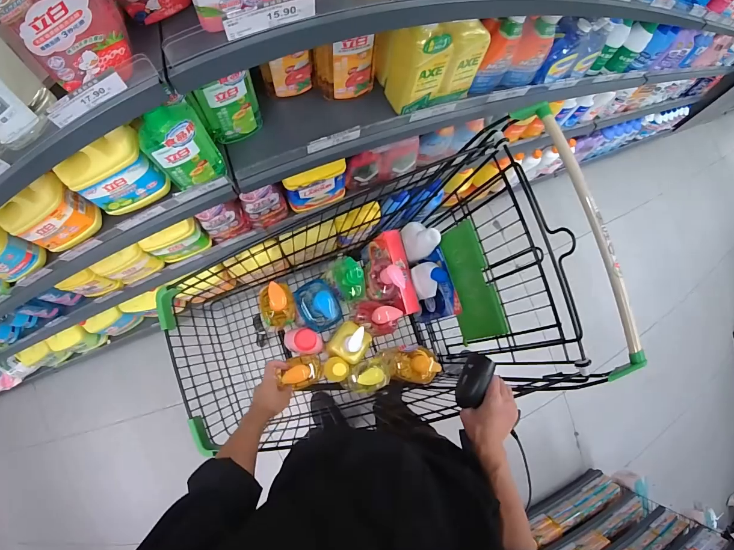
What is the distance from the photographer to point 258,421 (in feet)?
1.878

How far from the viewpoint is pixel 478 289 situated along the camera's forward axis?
0.793 meters

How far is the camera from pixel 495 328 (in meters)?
0.769

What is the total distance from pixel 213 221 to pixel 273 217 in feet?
0.591

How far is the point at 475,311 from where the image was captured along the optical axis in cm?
81.6

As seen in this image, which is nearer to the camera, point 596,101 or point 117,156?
point 117,156

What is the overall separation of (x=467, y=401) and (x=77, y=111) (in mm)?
682

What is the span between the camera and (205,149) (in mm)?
532

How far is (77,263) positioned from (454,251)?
85.5 cm

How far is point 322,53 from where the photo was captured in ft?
1.810

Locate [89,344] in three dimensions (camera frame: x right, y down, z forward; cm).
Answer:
(-109.1, 28.5, 114.5)

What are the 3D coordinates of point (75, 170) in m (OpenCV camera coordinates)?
(-0.450, -0.159, 0.424)

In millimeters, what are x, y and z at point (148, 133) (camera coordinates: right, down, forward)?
(-320, -208, 448)

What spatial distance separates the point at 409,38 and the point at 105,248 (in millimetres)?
693

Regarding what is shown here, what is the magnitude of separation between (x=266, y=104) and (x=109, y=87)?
40.0 cm

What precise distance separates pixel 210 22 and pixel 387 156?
0.617m

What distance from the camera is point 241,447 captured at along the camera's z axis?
485mm

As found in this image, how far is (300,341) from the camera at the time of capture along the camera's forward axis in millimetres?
754

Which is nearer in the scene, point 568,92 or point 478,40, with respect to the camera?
point 478,40

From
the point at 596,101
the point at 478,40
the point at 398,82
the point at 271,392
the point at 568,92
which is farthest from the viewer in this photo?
the point at 596,101

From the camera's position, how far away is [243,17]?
0.976 ft

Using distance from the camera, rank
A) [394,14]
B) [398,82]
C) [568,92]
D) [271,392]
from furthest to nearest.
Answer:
[568,92] → [271,392] → [398,82] → [394,14]
